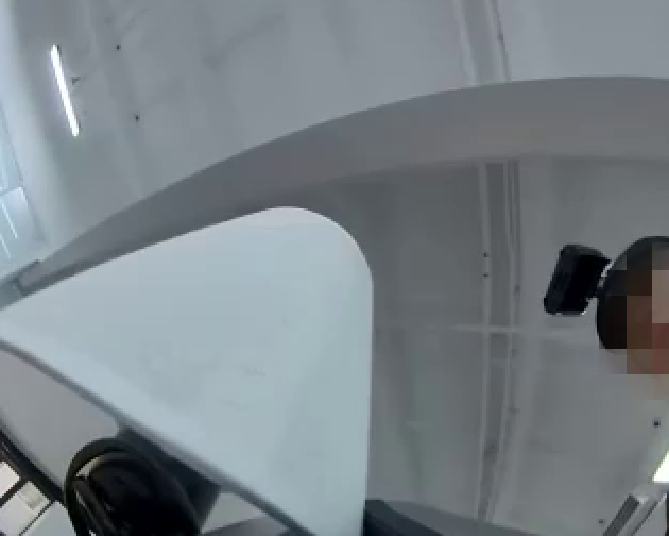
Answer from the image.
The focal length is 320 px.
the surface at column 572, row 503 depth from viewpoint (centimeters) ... 245.9
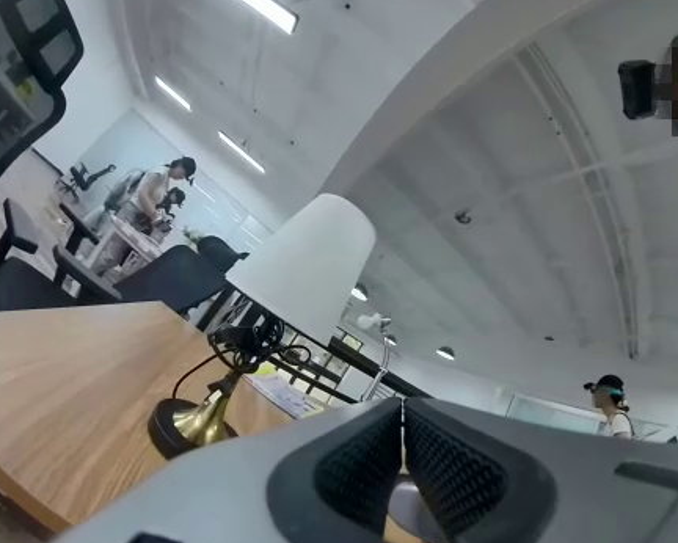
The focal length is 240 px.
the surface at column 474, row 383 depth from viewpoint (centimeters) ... 569.0
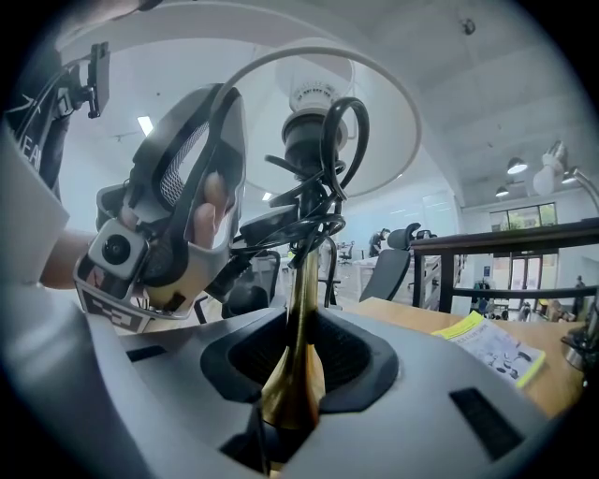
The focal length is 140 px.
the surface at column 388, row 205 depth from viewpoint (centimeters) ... 508.0
